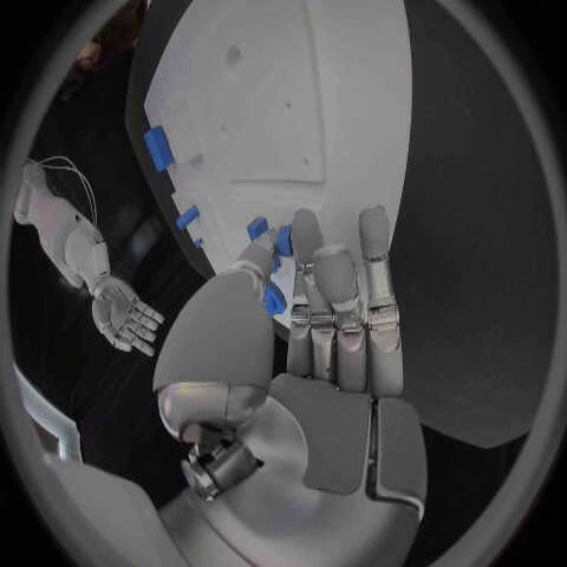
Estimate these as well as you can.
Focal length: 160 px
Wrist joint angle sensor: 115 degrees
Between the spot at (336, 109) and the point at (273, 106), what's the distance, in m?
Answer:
Around 0.040 m.
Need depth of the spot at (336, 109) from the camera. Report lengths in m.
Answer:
Around 0.070 m.
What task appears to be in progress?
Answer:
The robotic hand appears to be handling a small blue piece at the edge of a pale panel.
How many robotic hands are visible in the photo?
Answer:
Two robotic hands are visible.
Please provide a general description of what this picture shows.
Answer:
A metallic and grey robotic hand reaches toward a large, pale panel with blue pieces along its edge, while a second robotic hand is visible at the left against a dark background.
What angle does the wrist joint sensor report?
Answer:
The wrist joint sensor reports an angle of 115 degrees.
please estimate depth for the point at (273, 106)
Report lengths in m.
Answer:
Around 0.081 m.
